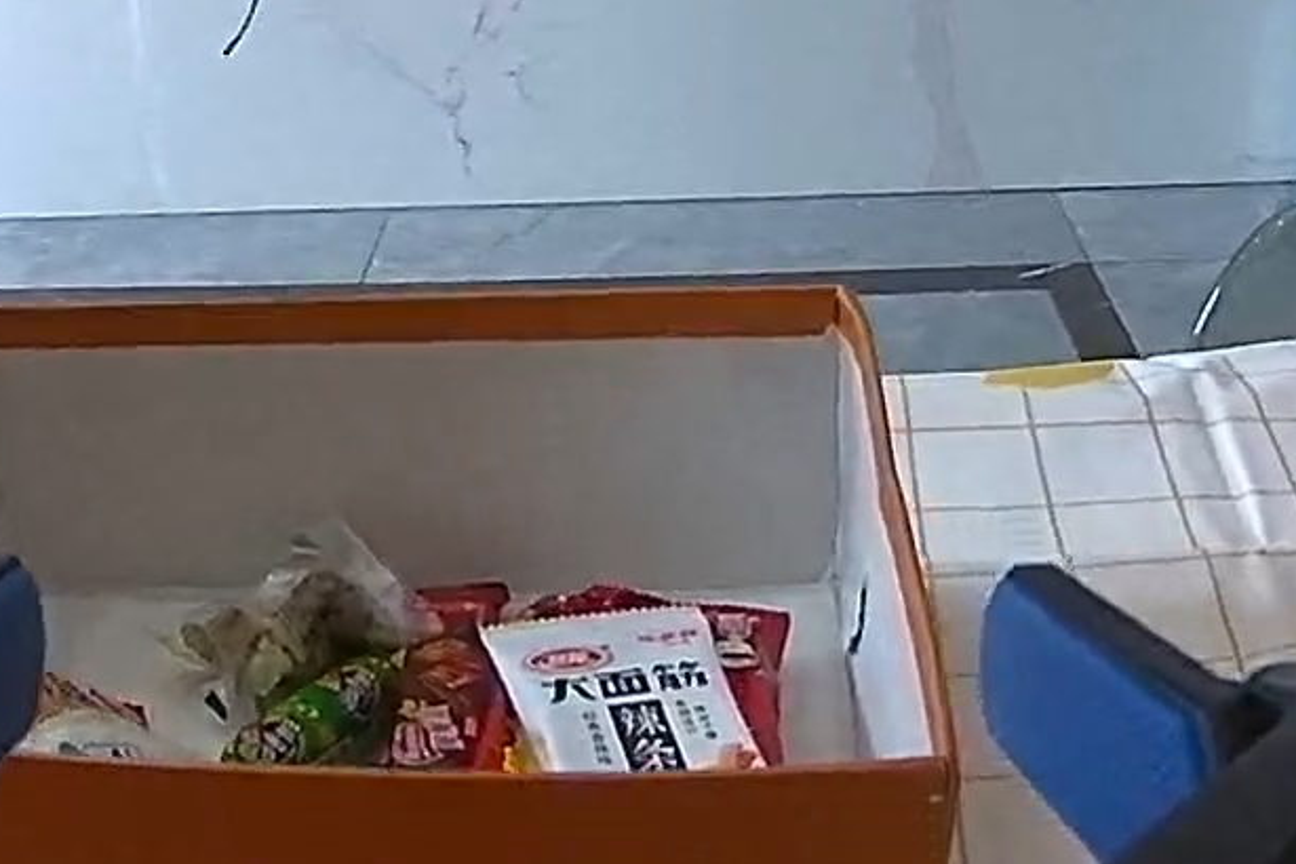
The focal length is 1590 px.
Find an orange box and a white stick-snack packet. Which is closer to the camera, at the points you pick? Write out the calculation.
Orange box: at (700, 443), depth ≈ 48.5 cm
White stick-snack packet: at (618, 692), depth ≈ 39.4 cm
Compare the depths: 39.4 < 48.5
Closer: white stick-snack packet
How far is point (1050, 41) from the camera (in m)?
1.716
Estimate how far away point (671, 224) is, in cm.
178.1
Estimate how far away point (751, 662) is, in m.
0.422
